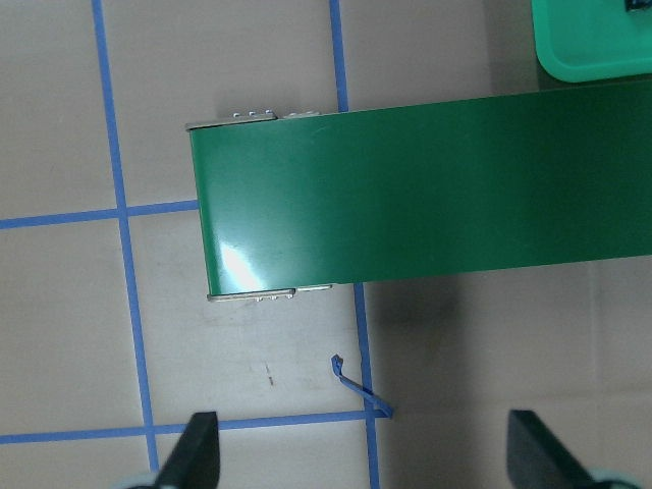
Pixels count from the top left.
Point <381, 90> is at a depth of 476 mm.
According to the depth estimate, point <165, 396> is 511 mm from the camera.
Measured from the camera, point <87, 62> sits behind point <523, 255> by 73 mm.
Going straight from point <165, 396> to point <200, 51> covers 366 mm.
